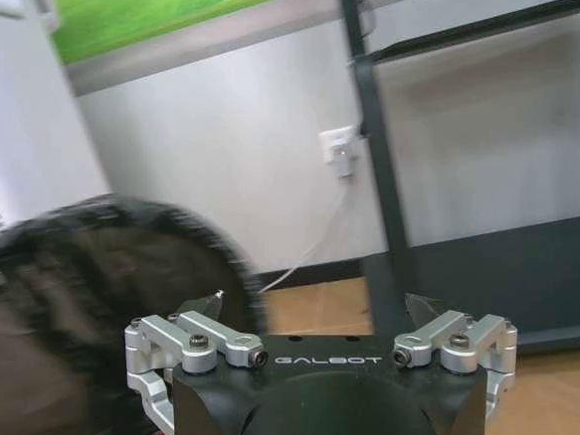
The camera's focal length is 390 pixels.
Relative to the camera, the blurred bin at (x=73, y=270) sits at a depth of 12.4 in.
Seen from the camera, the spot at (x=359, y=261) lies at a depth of 44.2 in.
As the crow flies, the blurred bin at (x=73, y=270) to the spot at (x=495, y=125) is 38.3 in.
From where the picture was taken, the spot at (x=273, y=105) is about 40.0 in away.
